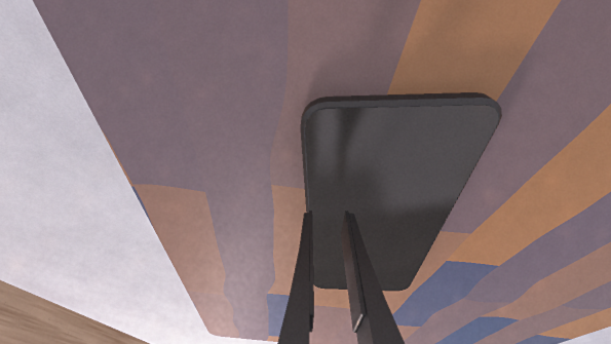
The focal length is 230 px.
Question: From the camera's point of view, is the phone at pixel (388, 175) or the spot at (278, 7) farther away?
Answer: the phone at pixel (388, 175)

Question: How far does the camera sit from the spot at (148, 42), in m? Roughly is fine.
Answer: roughly 0.08m

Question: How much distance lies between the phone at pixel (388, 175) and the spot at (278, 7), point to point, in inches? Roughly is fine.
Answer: roughly 3in

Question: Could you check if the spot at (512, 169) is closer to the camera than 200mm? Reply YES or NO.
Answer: YES

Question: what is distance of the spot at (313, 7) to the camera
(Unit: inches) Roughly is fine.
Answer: roughly 3in

